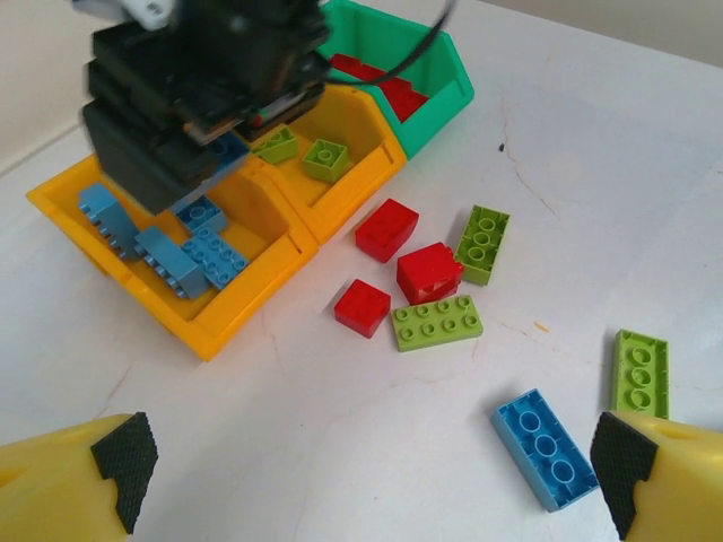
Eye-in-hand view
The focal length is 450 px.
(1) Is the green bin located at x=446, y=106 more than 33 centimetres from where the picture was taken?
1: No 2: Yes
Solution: 2
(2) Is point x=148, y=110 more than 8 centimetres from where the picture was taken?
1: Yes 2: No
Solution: 1
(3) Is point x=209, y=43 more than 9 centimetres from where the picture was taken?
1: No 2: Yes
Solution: 2
